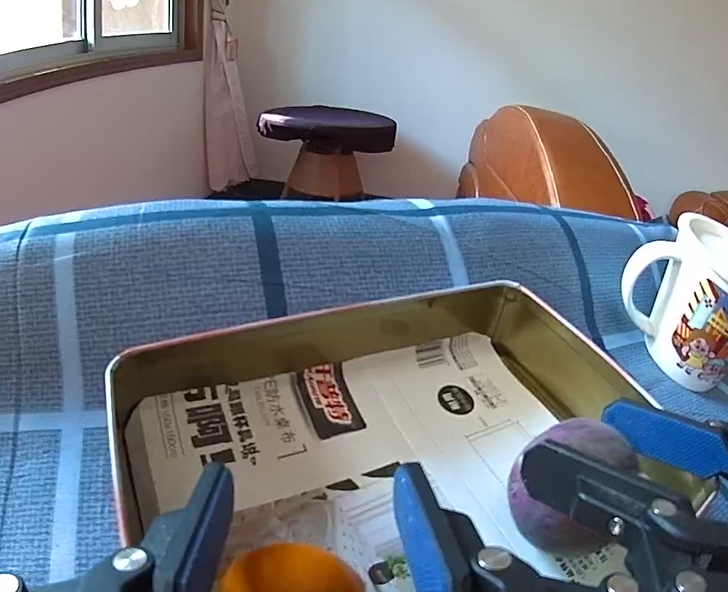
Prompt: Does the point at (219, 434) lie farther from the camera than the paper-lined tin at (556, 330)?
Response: no

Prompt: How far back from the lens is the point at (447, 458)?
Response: approx. 18.0 cm

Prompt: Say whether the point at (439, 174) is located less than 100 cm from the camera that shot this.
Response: no

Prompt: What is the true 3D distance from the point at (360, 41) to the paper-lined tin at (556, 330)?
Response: approx. 227.2 cm

